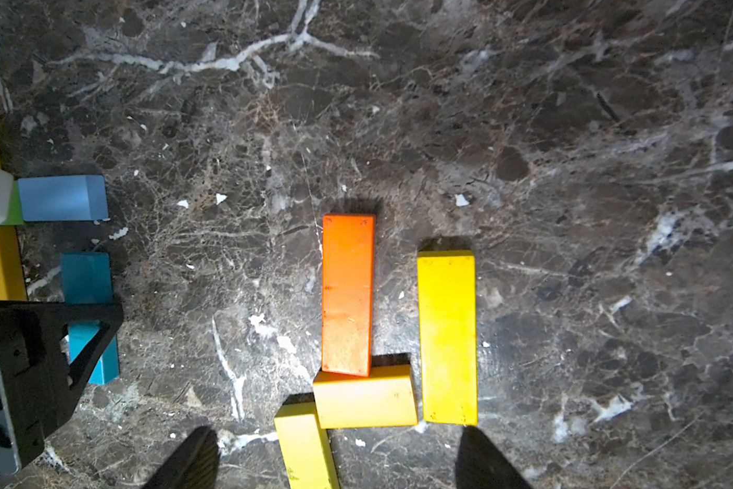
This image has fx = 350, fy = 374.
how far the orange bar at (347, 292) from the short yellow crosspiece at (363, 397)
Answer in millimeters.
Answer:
Looks like 60 millimeters.
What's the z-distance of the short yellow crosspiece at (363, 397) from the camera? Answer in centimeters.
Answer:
Roughly 20.9 centimeters.
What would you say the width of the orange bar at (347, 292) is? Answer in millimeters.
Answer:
roughly 30 millimeters
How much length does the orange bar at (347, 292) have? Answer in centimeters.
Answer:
Estimated 8.9 centimeters.
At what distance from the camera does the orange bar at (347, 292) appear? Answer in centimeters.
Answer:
Around 20.3 centimeters.
